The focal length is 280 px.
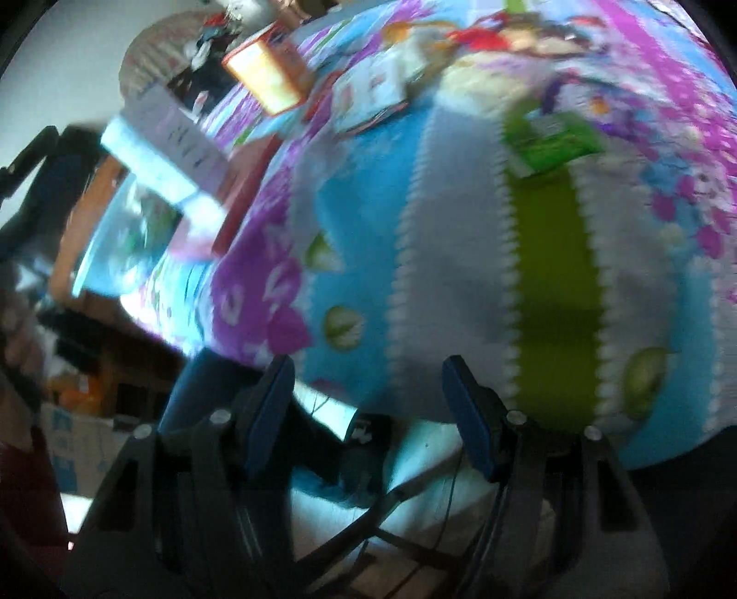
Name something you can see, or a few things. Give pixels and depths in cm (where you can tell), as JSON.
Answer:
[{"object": "white packet", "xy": [368, 102], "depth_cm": 20.6}, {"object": "green packet", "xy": [552, 142], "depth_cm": 11.9}, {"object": "orange box", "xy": [267, 78], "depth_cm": 31.1}, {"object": "clear bin", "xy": [129, 221]}]

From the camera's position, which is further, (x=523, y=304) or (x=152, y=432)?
(x=523, y=304)

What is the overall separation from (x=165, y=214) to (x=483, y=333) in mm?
456

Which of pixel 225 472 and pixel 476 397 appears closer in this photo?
pixel 225 472

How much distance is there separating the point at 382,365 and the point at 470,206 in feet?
0.328

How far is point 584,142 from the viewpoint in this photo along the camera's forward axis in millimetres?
106

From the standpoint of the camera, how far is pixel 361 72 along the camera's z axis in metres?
0.209

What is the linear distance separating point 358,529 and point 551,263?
0.511 metres

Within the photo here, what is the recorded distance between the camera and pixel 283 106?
1.194 feet

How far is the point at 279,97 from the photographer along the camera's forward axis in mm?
347

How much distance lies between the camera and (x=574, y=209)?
0.349ft

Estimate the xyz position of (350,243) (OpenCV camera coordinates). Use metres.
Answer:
(-0.008, -0.032, 0.180)

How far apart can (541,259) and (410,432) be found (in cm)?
59.0

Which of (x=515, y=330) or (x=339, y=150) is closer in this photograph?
(x=515, y=330)

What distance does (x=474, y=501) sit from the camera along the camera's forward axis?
1.483 feet

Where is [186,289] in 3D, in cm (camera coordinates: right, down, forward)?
(-20.0, -0.5, 27.5)

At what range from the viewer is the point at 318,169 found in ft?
0.749

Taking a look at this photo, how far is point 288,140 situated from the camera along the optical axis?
0.296 meters
